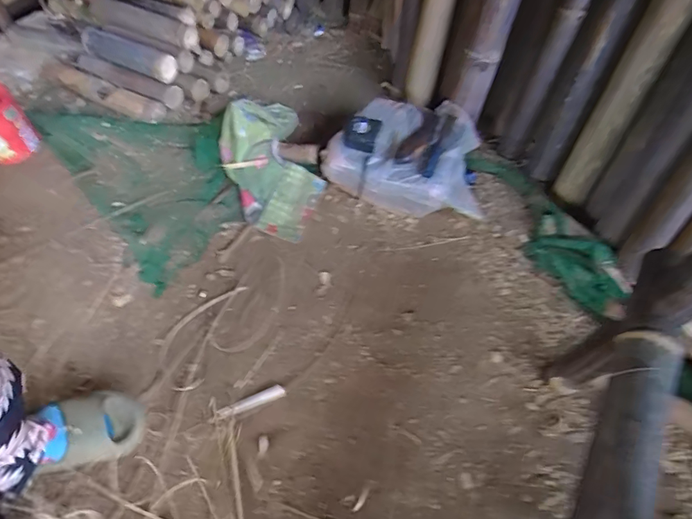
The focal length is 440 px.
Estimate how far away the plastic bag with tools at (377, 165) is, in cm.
110.1
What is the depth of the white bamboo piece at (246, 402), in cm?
81.4
